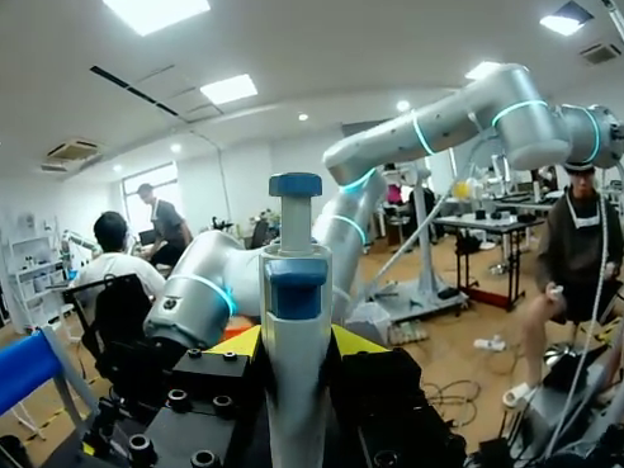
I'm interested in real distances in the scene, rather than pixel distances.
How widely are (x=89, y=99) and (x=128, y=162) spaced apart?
2.676 metres

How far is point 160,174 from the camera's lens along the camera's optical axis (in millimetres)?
5183

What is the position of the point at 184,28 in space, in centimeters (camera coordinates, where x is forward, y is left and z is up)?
(145.4, 95.8, 159.6)

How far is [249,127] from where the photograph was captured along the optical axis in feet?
13.975

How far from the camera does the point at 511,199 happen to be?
302.9cm

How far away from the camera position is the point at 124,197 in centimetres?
518.4

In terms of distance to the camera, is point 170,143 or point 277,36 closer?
point 277,36

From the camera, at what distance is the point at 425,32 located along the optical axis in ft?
6.664

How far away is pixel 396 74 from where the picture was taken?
10.378 feet

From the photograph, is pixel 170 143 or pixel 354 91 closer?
pixel 354 91

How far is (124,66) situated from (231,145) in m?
3.569

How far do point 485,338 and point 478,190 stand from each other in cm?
297.5

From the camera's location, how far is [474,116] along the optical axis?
14.71 inches

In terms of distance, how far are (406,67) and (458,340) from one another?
10.657 ft

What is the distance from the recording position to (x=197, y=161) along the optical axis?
5.185 meters

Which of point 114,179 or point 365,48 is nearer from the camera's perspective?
point 365,48

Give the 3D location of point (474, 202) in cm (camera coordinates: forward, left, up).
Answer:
(379.9, -266.6, 49.5)
